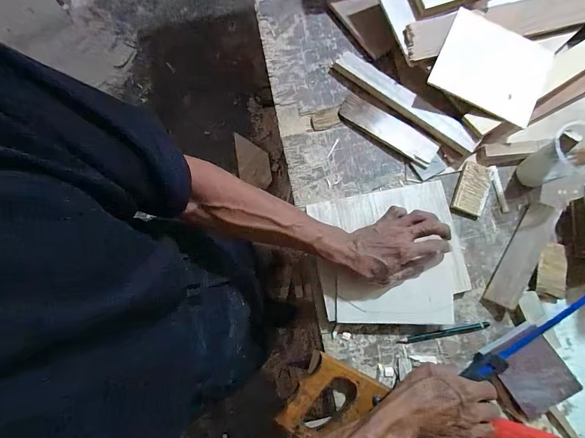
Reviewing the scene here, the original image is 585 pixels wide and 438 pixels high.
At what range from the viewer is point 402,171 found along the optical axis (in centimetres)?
48.8

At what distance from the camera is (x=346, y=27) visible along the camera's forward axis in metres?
0.556

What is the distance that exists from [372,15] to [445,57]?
164 millimetres

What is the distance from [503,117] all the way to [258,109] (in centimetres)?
123.9

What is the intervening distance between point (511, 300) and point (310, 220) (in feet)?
1.042

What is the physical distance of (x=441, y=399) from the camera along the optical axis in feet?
1.086

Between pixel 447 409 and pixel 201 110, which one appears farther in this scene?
pixel 201 110

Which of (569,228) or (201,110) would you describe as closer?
(569,228)

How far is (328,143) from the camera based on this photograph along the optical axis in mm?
508

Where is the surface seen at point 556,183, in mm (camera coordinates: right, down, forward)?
(430, -56, 479)

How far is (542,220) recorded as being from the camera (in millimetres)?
448

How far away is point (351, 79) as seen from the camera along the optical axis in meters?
0.524

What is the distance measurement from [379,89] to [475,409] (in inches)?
18.42

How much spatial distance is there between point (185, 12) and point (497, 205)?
6.529ft

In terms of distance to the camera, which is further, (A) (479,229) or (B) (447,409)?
(A) (479,229)

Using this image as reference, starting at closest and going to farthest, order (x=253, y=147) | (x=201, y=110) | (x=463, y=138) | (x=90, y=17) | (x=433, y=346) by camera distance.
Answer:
(x=433, y=346), (x=463, y=138), (x=253, y=147), (x=201, y=110), (x=90, y=17)

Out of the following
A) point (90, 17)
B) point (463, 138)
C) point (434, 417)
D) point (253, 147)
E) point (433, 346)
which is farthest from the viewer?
point (90, 17)

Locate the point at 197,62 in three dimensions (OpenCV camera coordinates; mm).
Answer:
(-488, -814, 1698)

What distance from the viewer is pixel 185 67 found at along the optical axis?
1707mm

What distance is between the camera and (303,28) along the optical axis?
0.567 metres

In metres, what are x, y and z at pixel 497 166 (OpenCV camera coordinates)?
(0.334, -0.085, 0.486)

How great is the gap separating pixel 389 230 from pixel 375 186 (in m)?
0.104

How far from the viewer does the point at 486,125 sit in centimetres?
45.9
